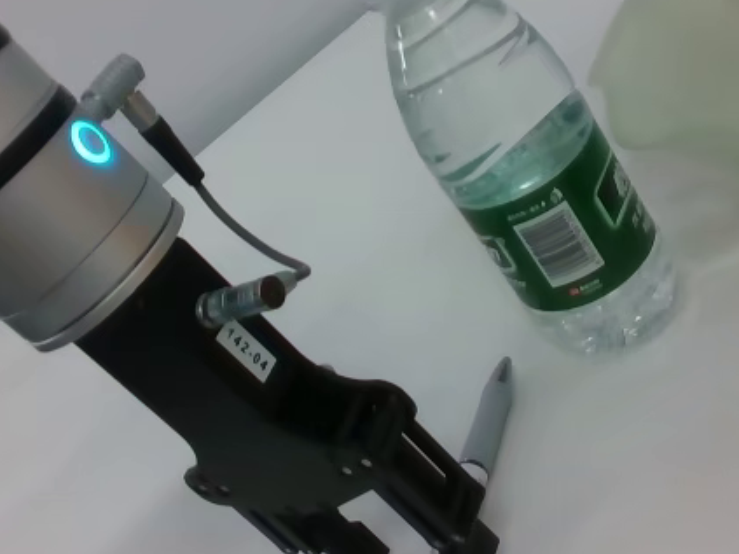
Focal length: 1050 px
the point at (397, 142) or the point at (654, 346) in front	point at (654, 346)
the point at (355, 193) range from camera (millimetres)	640
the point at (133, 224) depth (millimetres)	288
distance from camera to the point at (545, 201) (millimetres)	360
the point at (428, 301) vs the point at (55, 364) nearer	point at (428, 301)
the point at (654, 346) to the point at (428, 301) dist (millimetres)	135
